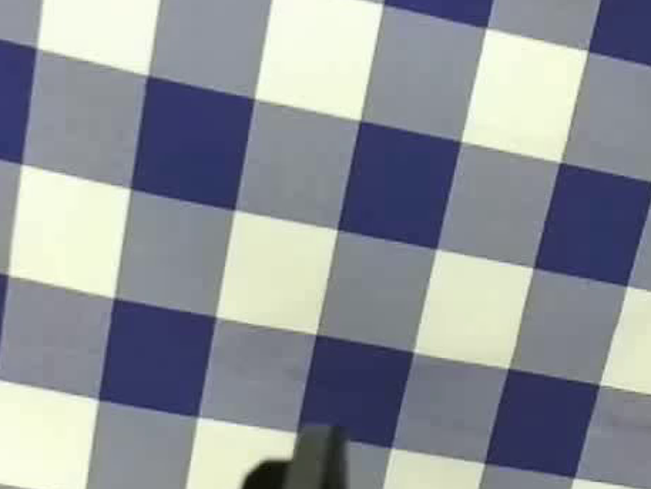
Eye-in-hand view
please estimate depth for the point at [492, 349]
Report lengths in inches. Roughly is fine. The camera is 17 inches from the point at [492, 349].
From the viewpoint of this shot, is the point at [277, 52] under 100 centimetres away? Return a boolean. True
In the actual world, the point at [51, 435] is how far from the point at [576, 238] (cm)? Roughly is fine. Estimated: 24 centimetres.
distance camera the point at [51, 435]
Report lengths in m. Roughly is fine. Roughly 0.45 metres.
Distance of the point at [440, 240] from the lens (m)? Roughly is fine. Approximately 0.43 metres.
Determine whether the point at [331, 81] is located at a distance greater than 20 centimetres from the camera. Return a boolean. True
